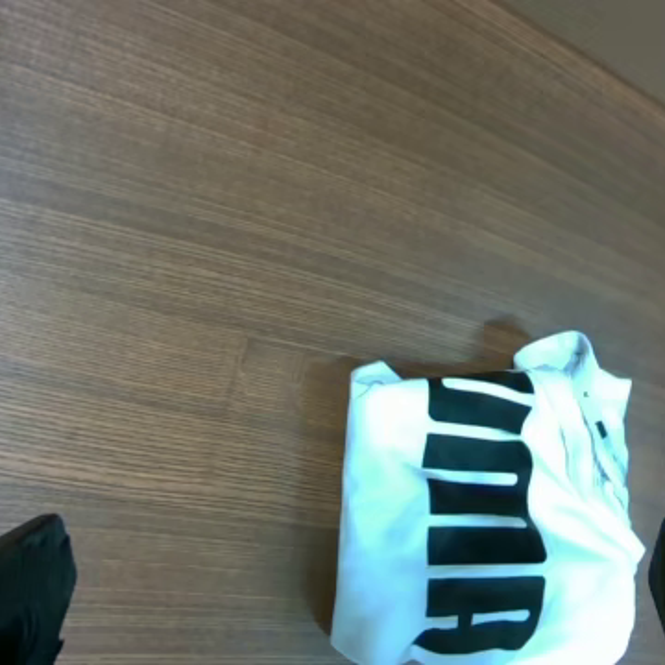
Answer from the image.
Relative to the jaws, the side-to-side position of the white cloth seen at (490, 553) is 7.2 centimeters right.
From the look of it, the white cloth is 34.9 centimeters from the camera.
Pointing the TCP at the white cloth means moving it in the image down.
